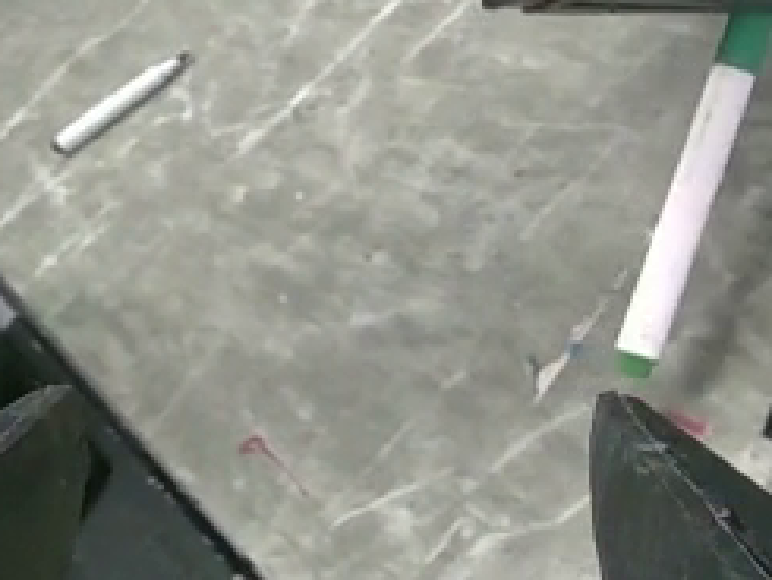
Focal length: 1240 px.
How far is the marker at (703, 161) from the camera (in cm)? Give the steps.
Actual span ≈ 10.9 cm
Edges: (629, 377), (755, 13)
Span in the image = √((755 − 629)² + (377 − 13)²) = 385 px
Distance = focal length × actual span / span in the image = 1240 × 10.9 / 385 = 35.1 cm
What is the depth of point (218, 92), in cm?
56.1
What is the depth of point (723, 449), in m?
0.360
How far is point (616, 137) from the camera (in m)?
0.423
